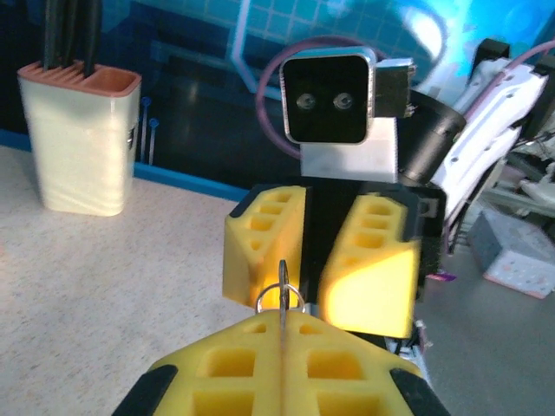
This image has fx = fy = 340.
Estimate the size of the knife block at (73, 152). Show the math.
Real span ≈ 22.1 cm
Opposite edges: (69, 211), (80, 63)
Span in the image = sqrt((80 - 69)^2 + (211 - 63)^2) = 148 px
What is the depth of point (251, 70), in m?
0.62
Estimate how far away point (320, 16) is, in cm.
57.0
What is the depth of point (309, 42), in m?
0.55
